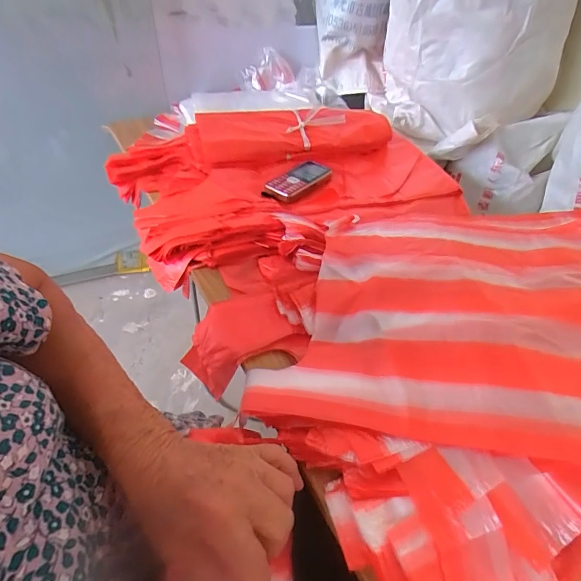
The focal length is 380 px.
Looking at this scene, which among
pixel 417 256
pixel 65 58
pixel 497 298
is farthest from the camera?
pixel 65 58

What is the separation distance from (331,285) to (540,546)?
28.3cm

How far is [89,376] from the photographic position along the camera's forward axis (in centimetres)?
30.1

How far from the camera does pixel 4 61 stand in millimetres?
885

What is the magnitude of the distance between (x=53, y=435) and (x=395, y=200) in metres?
0.54

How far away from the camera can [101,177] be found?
1.05m

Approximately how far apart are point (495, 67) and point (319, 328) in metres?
0.61

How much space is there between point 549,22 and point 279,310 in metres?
0.68

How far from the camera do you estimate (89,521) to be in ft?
0.85

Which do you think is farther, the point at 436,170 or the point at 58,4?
the point at 58,4

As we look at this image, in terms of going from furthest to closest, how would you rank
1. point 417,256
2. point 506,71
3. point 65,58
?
1. point 65,58
2. point 506,71
3. point 417,256

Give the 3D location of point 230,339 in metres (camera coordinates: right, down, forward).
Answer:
(-0.069, 0.056, 0.438)

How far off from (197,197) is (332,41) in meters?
0.49

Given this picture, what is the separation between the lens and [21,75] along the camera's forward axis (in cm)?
90.5

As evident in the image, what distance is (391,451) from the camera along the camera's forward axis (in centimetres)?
30.9

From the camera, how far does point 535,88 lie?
73.4 cm

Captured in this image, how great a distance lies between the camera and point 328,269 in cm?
44.9

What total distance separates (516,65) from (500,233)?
42.7cm

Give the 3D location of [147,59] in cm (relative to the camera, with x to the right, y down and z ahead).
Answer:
(-32.3, -52.1, 86.1)

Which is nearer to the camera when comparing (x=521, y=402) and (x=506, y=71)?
(x=521, y=402)

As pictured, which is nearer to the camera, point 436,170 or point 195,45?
point 436,170

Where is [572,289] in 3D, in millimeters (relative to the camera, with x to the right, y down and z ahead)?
(274, -1, 370)

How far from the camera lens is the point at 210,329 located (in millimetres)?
446
